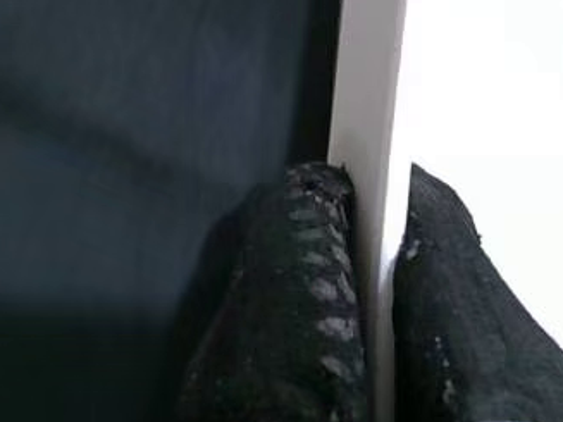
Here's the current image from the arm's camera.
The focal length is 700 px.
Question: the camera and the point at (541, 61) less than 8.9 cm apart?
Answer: No.

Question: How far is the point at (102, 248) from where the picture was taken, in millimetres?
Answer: Somewhere near 100 mm.

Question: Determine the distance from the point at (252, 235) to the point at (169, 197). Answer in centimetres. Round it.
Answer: My estimate is 4 cm.

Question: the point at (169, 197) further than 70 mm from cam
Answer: Yes.

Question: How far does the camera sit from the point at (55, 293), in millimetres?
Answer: The point at (55, 293) sits about 99 mm away.

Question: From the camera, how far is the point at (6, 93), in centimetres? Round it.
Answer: 10 cm or so.

